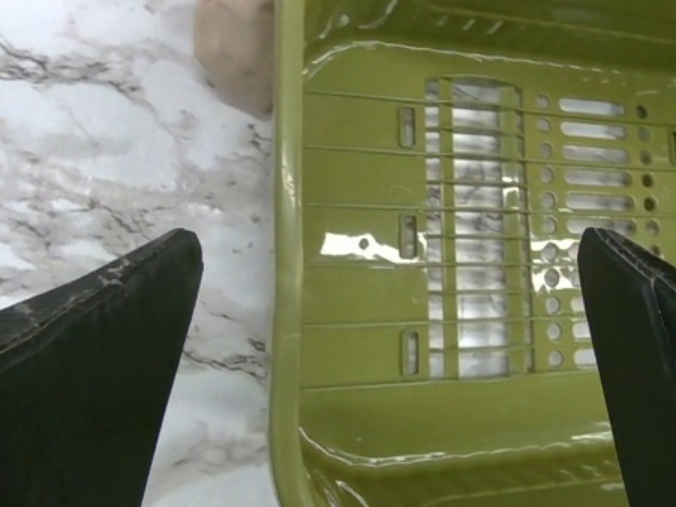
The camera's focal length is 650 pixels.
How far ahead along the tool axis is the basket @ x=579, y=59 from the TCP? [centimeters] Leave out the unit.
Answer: 24
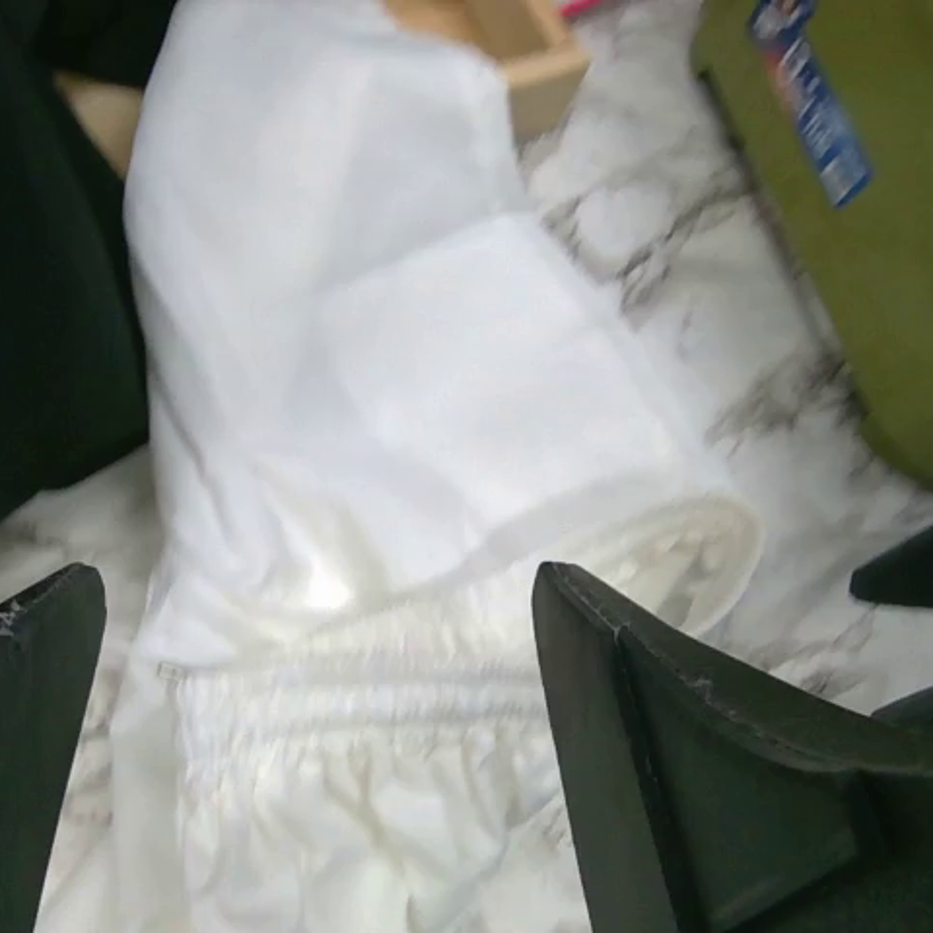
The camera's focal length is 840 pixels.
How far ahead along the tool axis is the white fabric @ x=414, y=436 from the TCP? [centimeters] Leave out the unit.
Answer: 21
